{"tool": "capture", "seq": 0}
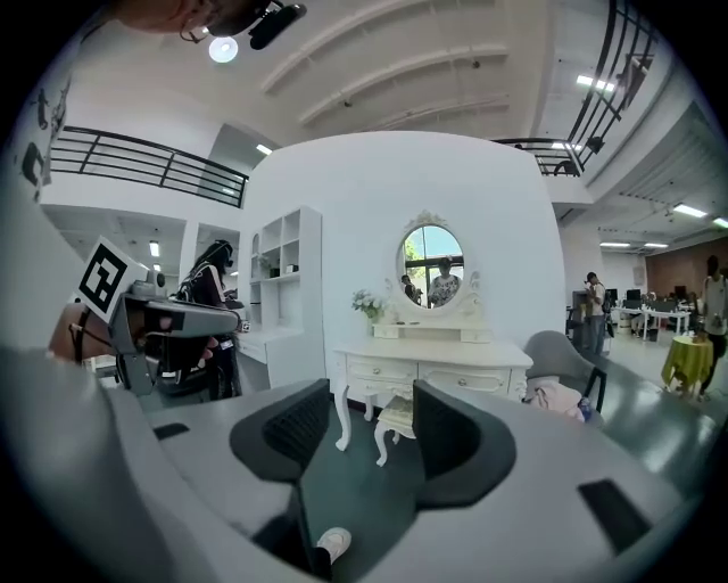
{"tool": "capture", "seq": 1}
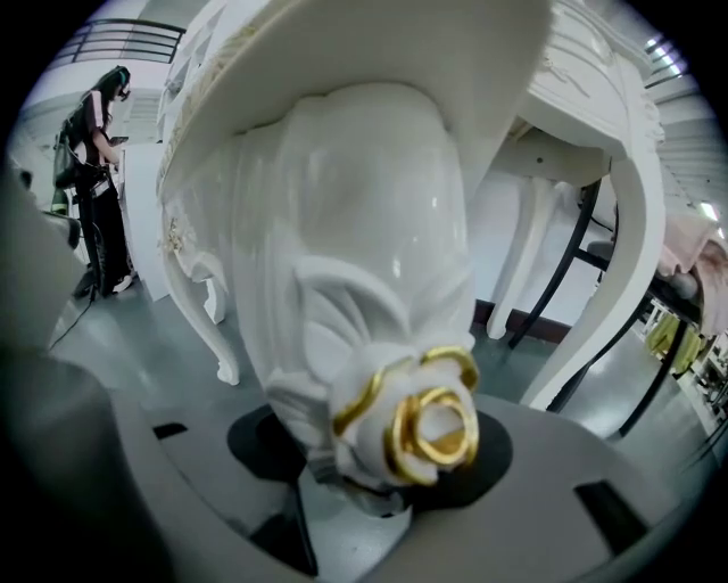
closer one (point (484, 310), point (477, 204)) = Point (477, 204).
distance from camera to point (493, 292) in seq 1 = 0.568 m.
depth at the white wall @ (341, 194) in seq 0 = 1.410 m.
